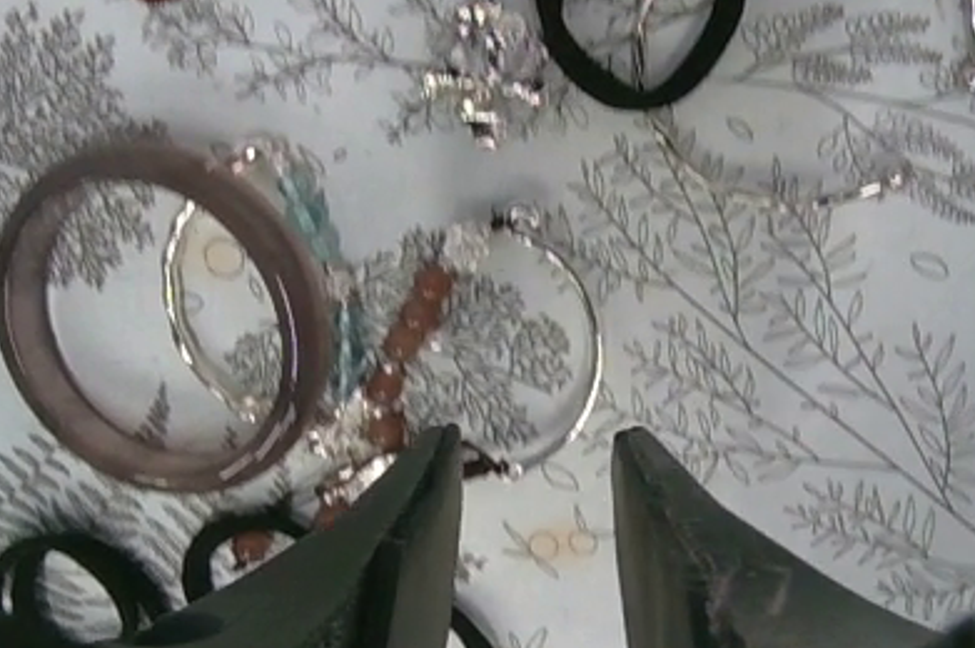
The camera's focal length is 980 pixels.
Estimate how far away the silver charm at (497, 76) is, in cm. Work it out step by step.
Physical size: about 2.4 cm
Edges: (446, 31), (535, 111)
Size in the image = sqrt((535 - 446)^2 + (111 - 31)^2) = 120 px
Distance from the camera = focal length * physical size / size in the image = 980 * 2.4 / 120 = 19.6 cm
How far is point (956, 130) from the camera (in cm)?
18.9
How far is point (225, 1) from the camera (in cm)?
19.7
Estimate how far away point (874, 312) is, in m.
0.200
